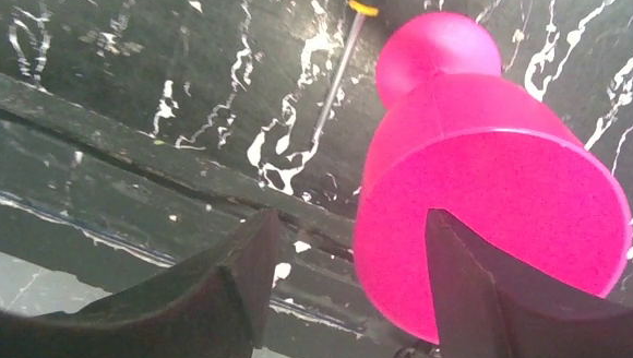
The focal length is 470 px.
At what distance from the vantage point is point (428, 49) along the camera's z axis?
0.266 meters

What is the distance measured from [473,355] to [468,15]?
8.71 inches

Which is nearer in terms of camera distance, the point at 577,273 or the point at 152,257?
the point at 577,273

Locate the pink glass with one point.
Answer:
(484,164)

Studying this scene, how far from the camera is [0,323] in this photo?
41 mm

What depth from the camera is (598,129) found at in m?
0.283

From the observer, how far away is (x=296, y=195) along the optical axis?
33.7cm

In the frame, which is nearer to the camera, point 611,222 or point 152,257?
point 611,222

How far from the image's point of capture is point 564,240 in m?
0.154

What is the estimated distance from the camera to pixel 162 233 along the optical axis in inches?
14.61

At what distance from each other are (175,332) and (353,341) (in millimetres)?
359

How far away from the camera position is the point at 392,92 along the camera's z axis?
0.925 feet

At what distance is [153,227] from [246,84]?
0.465ft

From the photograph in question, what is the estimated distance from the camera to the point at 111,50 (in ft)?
0.983

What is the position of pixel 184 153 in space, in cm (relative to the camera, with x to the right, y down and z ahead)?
(-8.9, -1.8, 33.3)

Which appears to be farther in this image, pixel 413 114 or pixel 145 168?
pixel 145 168

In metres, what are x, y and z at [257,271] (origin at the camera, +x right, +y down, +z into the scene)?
(-0.014, 0.022, 0.117)

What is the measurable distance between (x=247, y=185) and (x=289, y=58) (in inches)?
3.90
